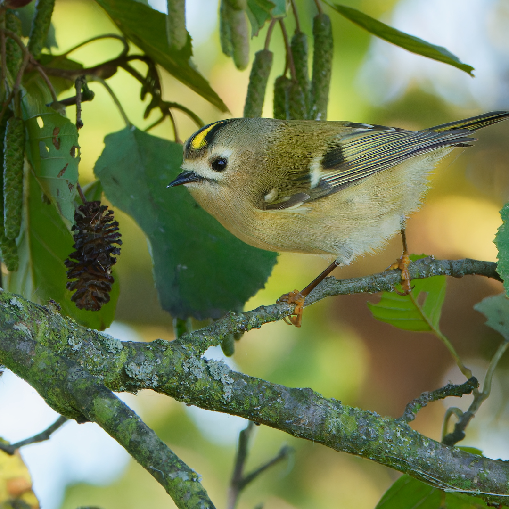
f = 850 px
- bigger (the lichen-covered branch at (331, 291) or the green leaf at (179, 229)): The lichen-covered branch.
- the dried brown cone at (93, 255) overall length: 2.3 cm.
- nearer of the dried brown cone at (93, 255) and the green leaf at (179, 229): The dried brown cone.
